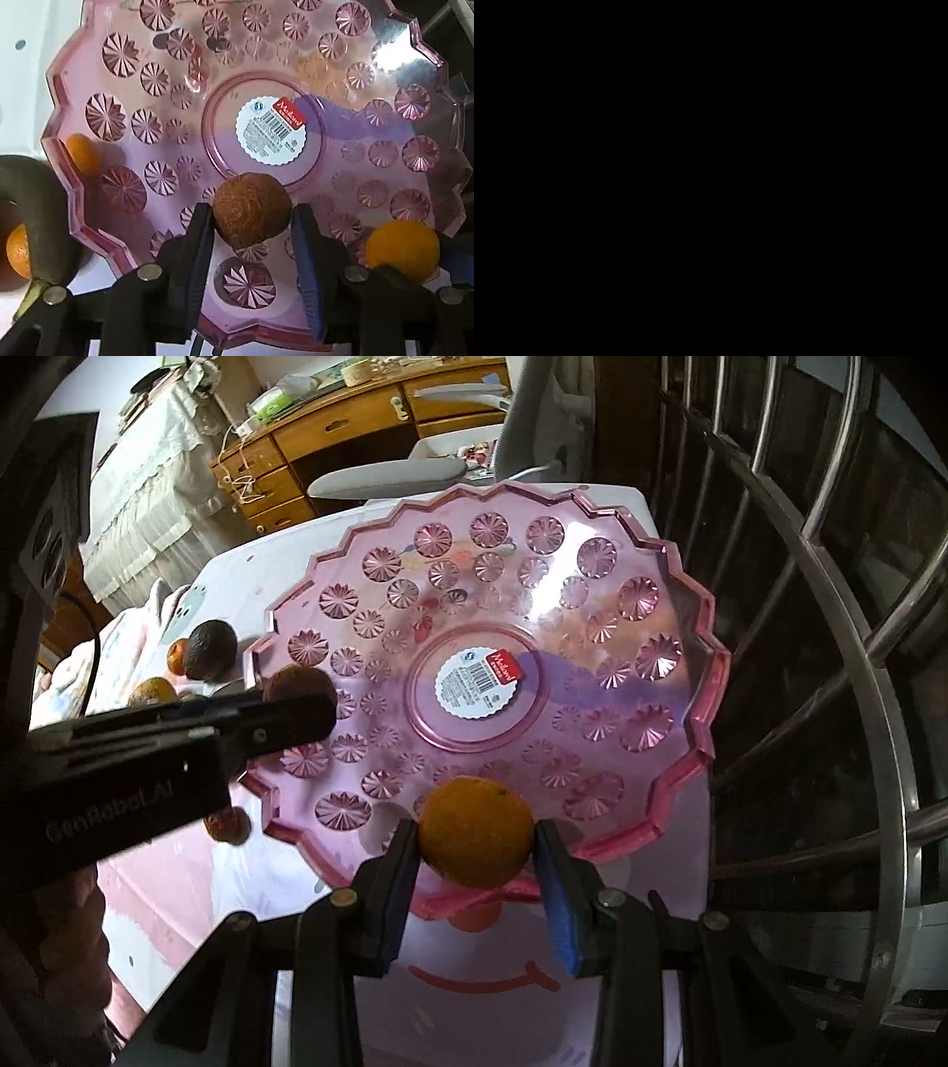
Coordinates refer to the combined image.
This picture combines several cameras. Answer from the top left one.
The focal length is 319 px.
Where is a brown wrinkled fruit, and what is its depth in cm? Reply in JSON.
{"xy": [251, 216], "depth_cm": 10.5}
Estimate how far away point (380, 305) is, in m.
0.064
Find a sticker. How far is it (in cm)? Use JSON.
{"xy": [271, 128], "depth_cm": 23.3}
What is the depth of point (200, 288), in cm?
8.3
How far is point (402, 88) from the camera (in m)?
0.233
